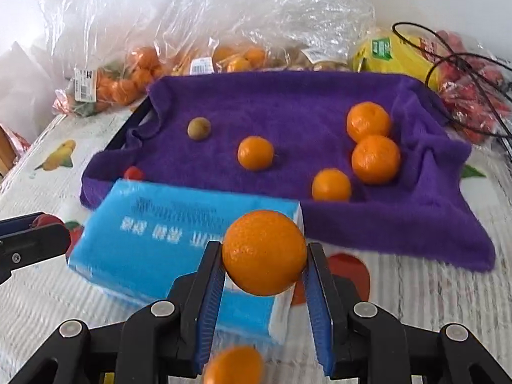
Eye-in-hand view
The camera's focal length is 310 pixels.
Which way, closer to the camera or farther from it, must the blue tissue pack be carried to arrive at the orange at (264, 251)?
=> closer
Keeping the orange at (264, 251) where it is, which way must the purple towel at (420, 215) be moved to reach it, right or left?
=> left
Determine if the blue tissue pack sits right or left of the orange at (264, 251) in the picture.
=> left
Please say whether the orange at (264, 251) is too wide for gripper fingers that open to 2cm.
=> yes
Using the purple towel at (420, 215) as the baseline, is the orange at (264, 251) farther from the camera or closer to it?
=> closer
